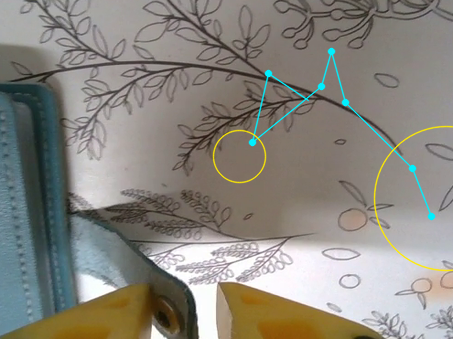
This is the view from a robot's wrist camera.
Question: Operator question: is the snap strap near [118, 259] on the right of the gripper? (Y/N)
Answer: N.

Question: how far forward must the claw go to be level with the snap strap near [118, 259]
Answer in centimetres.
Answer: 1.8

